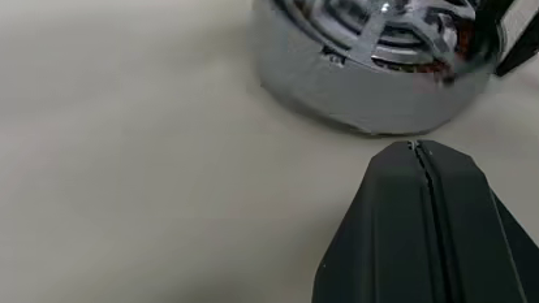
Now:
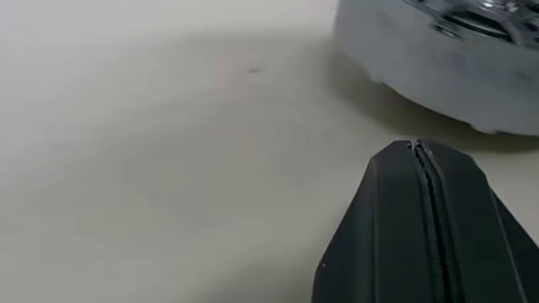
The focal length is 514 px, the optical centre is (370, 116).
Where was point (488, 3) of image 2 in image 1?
moved
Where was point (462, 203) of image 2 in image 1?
on the gripper
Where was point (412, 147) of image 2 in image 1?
on the gripper
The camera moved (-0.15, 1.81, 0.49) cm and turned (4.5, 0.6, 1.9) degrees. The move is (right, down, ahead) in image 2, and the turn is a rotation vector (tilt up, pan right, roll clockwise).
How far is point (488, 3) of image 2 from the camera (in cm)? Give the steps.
Match in image 1: it moved, so can't triangulate
Depth by eye ≈ 14.6 cm
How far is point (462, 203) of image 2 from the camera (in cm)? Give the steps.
Match in image 1: it moves with the camera, so can't triangulate
Depth by eye ≈ 6.9 cm
